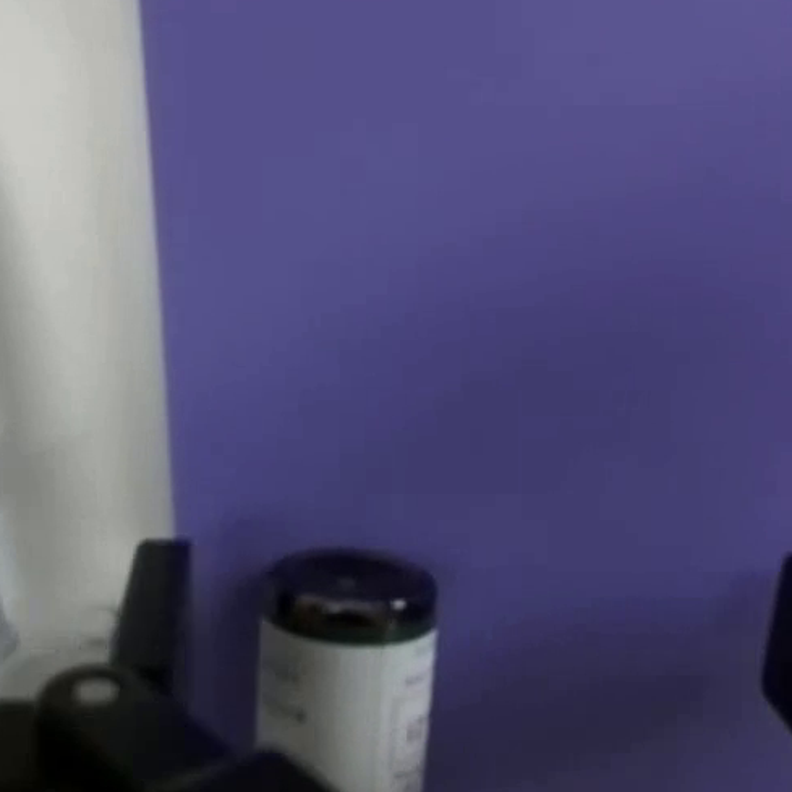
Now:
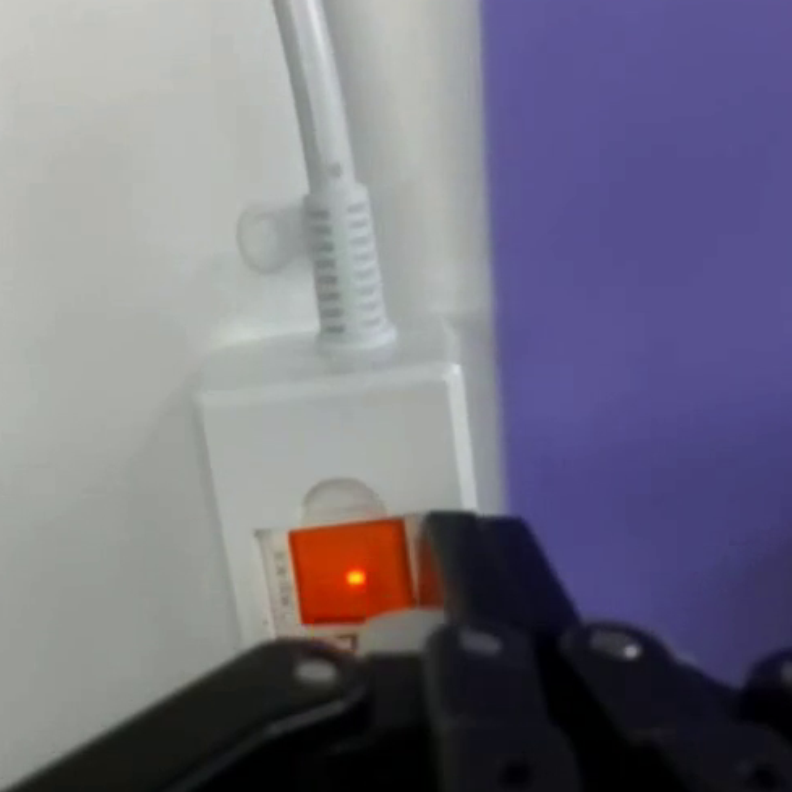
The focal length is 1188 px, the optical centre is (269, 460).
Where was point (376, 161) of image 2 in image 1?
[30, 410]
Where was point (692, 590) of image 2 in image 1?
out of view
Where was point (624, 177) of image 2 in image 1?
[342, 457]
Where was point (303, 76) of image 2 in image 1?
out of view
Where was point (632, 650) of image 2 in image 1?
on the gripper
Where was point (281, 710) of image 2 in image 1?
on the gripper
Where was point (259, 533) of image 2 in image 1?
out of view
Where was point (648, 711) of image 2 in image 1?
on the gripper
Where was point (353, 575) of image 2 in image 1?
out of view
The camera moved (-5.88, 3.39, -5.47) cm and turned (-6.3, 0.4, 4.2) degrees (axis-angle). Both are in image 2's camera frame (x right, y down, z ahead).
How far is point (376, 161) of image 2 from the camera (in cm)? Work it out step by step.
In image 1: (30, 410)
Lens distortion: small
Without the rotation = (30, 410) rotated by (6.3, -0.4, -4.2) degrees = (11, 296)
Parallax in x = 11 − 376 = -365 px
Pixels from centre = 11 − 269 = -258 px
Depth = (focal length × move right − pixels from centre × move ahead) / parallax = (1188 × (-5.88) − (-258) × (-5.47)) / (-365) = (-6985.44 − 1411.26) / (-365) = -8396.7 / (-365) = 23.0 cm
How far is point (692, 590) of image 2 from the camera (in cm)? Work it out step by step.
In image 1: out of view, so can't triangulate
Depth ≈ 25.2 cm
